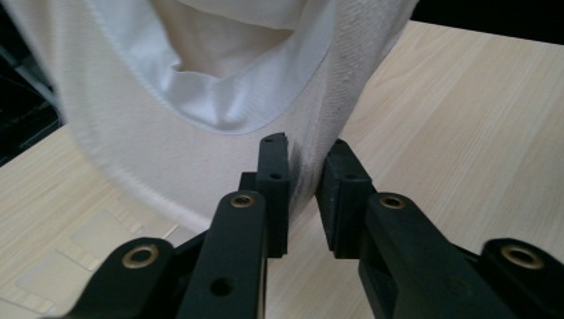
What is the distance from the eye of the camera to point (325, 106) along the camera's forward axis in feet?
0.291

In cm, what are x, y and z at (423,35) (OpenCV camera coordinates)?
(18.3, -16.2, 37.2)

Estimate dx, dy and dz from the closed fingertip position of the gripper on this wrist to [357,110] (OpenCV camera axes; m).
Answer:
(0.071, -0.054, 0.198)

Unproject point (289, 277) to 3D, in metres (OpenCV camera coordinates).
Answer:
(0.005, 0.089, 0.217)

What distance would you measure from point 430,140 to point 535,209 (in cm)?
9.3

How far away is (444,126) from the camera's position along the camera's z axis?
273 millimetres

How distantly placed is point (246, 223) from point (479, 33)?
412mm

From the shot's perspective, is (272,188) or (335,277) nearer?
(272,188)

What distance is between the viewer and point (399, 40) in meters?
0.374

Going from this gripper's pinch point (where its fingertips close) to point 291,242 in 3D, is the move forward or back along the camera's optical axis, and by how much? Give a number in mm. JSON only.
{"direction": "forward", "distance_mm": 122}

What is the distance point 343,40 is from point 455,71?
0.304 meters

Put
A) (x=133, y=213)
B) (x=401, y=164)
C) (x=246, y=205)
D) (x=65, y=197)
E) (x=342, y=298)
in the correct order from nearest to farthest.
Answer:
(x=246, y=205) < (x=342, y=298) < (x=401, y=164) < (x=133, y=213) < (x=65, y=197)

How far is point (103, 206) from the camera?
0.298 m

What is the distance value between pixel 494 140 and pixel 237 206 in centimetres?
26.9

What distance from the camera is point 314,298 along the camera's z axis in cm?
20.5

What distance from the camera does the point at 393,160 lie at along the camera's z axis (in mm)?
262

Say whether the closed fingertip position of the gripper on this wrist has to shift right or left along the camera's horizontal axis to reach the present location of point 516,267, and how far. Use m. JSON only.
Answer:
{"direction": "right", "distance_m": 0.035}

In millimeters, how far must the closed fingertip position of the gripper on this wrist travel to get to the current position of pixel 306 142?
15

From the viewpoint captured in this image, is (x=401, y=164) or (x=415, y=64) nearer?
(x=401, y=164)

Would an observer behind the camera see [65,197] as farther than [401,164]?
Yes

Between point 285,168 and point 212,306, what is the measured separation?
4.9cm

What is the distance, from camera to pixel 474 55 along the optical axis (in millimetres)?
327

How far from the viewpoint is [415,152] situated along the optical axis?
26.2cm

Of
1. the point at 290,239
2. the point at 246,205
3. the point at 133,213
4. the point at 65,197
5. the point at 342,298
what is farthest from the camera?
the point at 65,197

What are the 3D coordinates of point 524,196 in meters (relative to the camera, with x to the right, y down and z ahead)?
(0.184, 0.028, 0.217)

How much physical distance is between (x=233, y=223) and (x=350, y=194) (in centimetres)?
3.4

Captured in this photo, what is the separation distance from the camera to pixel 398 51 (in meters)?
0.360
